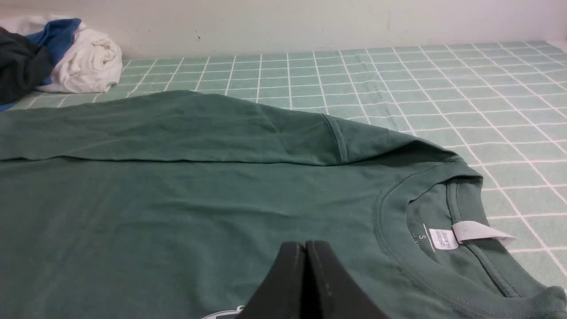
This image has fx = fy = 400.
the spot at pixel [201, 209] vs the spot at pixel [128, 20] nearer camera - The spot at pixel [201, 209]
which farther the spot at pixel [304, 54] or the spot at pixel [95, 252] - The spot at pixel [304, 54]
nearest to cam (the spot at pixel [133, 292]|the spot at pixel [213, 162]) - The spot at pixel [133, 292]
